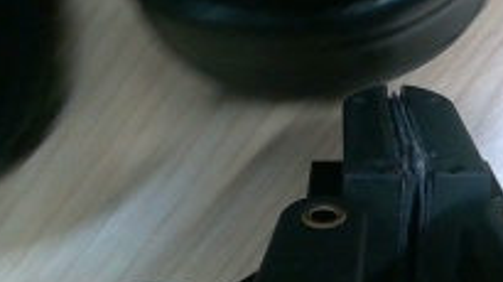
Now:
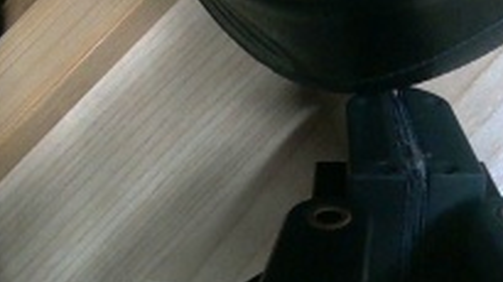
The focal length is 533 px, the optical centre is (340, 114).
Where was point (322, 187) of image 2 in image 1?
on the gripper
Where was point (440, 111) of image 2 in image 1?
on the gripper
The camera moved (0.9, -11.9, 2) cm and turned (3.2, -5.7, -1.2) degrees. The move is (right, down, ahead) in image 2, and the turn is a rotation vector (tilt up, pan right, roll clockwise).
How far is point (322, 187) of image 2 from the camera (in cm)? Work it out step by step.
Same point in image 1: it moves with the camera, so can't triangulate
Estimated depth ≈ 8.7 cm
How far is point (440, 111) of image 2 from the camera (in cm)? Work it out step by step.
Same point in image 1: it moves with the camera, so can't triangulate
Estimated depth ≈ 9.2 cm
